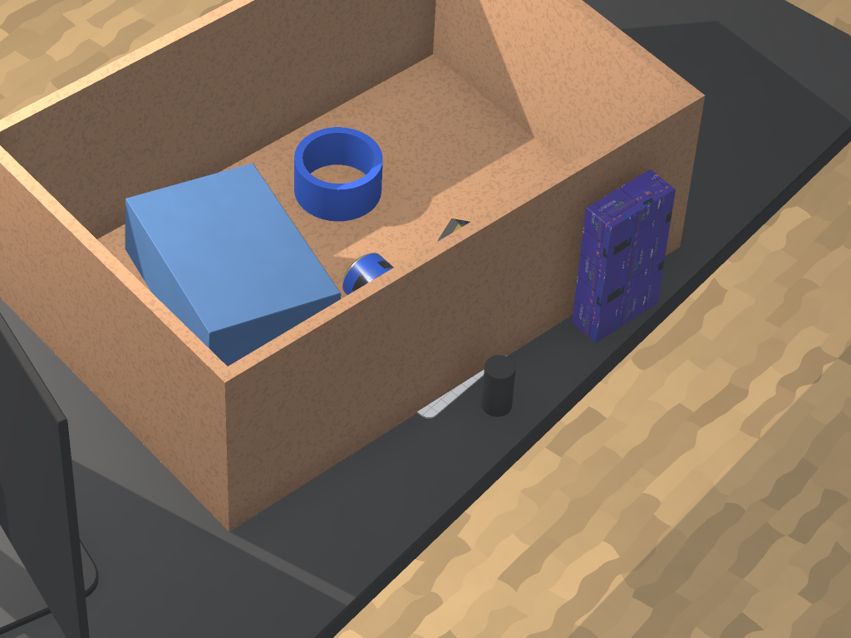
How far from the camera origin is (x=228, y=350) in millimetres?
2475

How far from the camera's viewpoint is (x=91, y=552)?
7.986ft

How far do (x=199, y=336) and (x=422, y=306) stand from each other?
0.712 ft

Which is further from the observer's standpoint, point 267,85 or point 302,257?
point 267,85

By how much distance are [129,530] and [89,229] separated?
0.377 metres

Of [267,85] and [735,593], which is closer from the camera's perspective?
[267,85]

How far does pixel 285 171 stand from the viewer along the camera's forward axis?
2.776 metres

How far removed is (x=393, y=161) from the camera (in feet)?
9.160

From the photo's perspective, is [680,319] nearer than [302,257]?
No

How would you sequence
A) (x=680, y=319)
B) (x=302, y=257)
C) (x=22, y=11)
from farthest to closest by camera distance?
(x=22, y=11), (x=680, y=319), (x=302, y=257)

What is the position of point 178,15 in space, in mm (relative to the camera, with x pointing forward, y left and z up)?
(4238, 406, 499)

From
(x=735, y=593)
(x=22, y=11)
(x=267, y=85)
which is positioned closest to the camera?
(x=267, y=85)

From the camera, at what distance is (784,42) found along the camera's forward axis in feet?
9.675

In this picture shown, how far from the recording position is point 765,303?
386.4cm

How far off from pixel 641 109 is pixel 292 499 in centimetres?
54.4

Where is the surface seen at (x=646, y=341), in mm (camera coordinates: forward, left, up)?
(3805, -327, -32)

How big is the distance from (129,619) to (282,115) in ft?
2.131

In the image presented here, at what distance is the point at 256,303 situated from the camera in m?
2.476

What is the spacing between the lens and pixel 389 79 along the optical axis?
2878 millimetres

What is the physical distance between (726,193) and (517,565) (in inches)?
35.43

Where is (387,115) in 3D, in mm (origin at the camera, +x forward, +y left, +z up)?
(2840, 42, 225)

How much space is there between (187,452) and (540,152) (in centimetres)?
59.4

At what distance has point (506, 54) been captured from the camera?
2.788m
